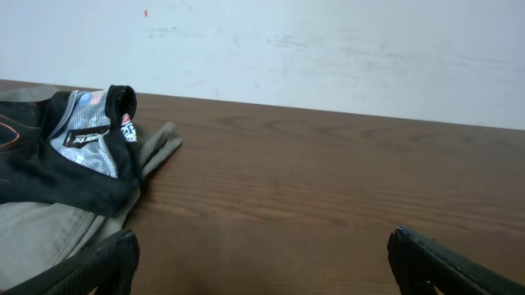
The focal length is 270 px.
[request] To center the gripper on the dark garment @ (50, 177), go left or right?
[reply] left
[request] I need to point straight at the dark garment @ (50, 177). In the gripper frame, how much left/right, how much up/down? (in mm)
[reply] left: 194; down: 57
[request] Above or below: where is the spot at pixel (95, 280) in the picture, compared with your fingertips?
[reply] below
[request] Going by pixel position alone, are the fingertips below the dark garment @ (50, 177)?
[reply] yes
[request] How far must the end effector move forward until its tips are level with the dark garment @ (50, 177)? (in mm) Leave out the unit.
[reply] 131
